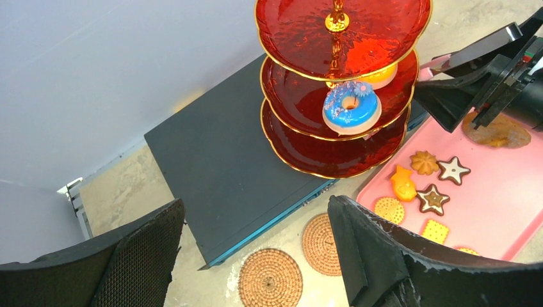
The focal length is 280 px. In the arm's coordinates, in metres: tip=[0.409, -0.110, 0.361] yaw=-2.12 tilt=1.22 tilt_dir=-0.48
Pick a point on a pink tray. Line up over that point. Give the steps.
Pink tray: pixel (492, 217)
Going straight down, the gripper lands at: (308, 246)
Error right in the picture ≈ 0.287 m
Error up in the picture ≈ 0.037 m
Picture right, in the arm's axes = (cos(yaw), sin(yaw)) = (cos(-2.12), sin(-2.12)) = (-0.522, -0.853)
Picture up, in the arm's axes = (-sin(yaw), cos(yaw)) = (0.853, -0.522)
Move = error right · picture right + error up · picture up = 0.287 · (-0.522, -0.853) + 0.037 · (0.853, -0.522) = (-0.118, -0.264) m
Goal = tip + move = (0.409, -0.110) + (-0.118, -0.264) = (0.291, -0.374) m
Length of the move = √((-0.118)² + (-0.264)²) = 0.289 m
Lined up before the move (within 0.02 m)? 0.289 ≥ 0.02, so no
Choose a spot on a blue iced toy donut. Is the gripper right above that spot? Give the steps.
Blue iced toy donut: pixel (351, 110)
Going straight down, the gripper lands at: (308, 246)
Error right in the picture ≈ 0.070 m
Error up in the picture ≈ 0.137 m
Picture right, in the arm's axes = (cos(yaw), sin(yaw)) = (cos(-2.12), sin(-2.12)) = (-0.522, -0.853)
Picture up, in the arm's axes = (-sin(yaw), cos(yaw)) = (0.853, -0.522)
Move = error right · picture right + error up · picture up = 0.070 · (-0.522, -0.853) + 0.137 · (0.853, -0.522) = (0.080, -0.131) m
Goal = tip + move = (0.409, -0.110) + (0.080, -0.131) = (0.489, -0.241) m
Length of the move = √(0.080² + (-0.131)²) = 0.153 m
Lined up (within 0.02 m)? 0.153 ≥ 0.02, so no
